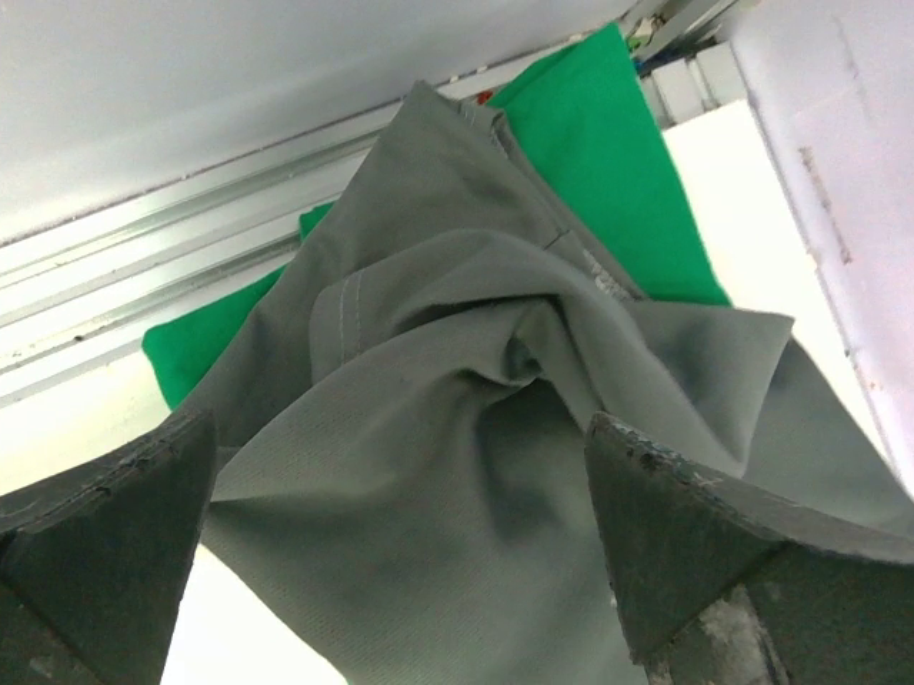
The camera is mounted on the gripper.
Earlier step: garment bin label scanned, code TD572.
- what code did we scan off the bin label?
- The scanned code was TD572.
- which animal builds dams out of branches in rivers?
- The beaver
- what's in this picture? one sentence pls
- A rumpled dark grey cloth lies over a green one on a white surface, with two dark gripper fingers at the bottom of the view.
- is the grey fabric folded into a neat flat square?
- No, it's rumpled and loosely bunched.
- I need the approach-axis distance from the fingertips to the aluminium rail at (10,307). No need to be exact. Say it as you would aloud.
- Nine centimetres
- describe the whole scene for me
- A crumpled grey piece of fabric with a stitched hem sits on a bright white surface, with green fabric showing from under it. Metal rails and a pale panel run across the top left, and another pale panel stands on the right. Two dark, worn gripper fingers reach in from the bottom corners.
